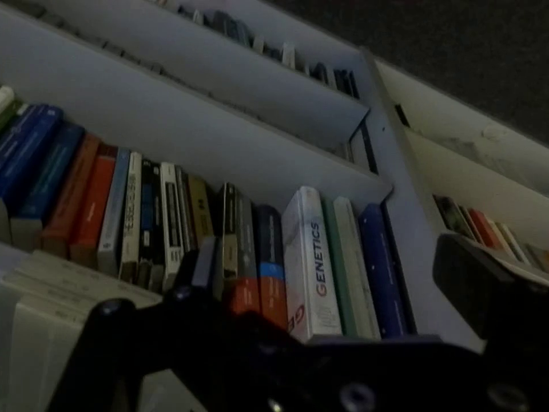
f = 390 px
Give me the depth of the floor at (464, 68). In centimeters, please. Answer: roughly 133.3 centimeters
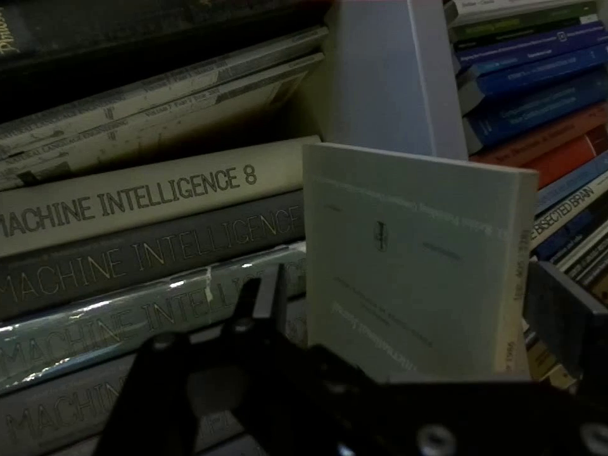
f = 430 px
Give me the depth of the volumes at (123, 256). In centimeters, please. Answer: roughly 30.0 centimeters
